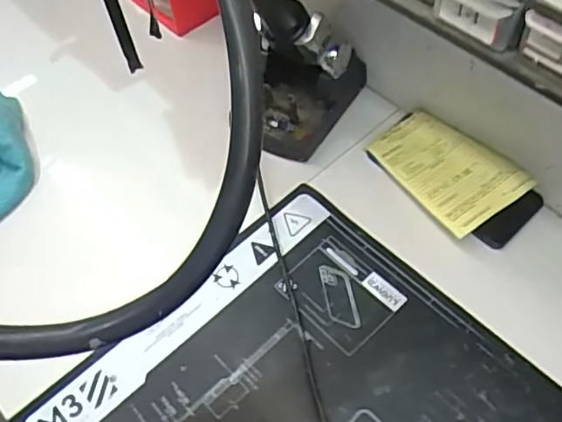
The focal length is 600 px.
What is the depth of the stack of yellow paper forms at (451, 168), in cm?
56.9
